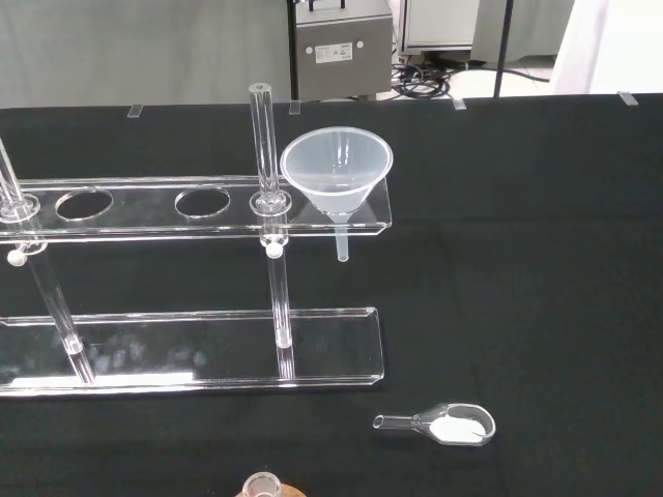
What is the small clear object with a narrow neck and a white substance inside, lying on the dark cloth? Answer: It is a small clear scoop-like glass or plastic vessel holding a white substance.
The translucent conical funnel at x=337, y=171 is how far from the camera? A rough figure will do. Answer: Approximately 0.53 meters.
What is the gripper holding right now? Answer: No gripper is visible in the photo, and nothing is seen being held.
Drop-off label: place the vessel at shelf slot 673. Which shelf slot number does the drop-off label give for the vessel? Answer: The label gives shelf slot 673.
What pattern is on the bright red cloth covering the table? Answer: The cloth is black and plain, not red.
